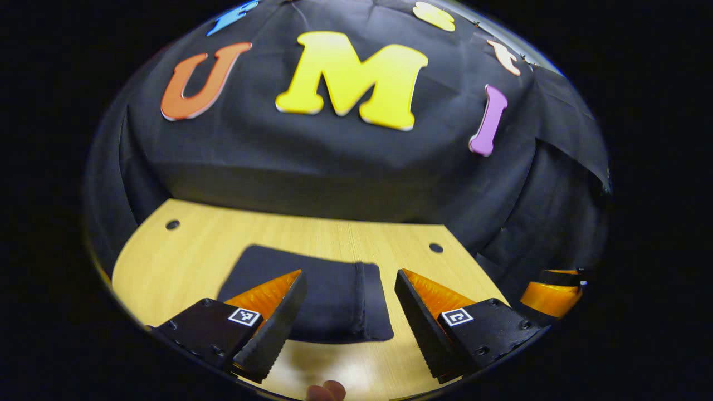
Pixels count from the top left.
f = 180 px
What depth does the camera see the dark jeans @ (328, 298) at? ~35.3 cm
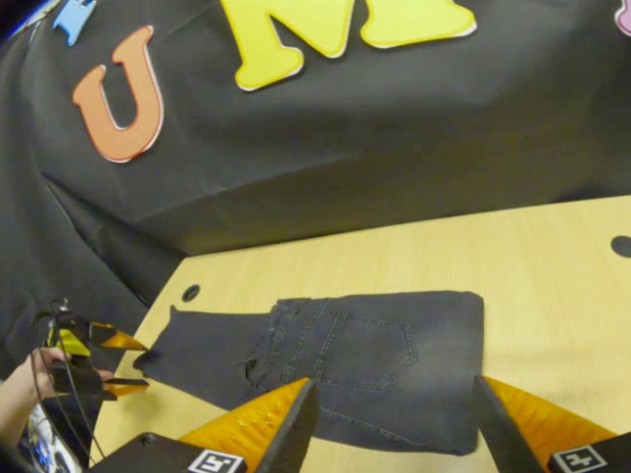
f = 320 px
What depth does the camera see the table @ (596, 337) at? ~23.6 cm
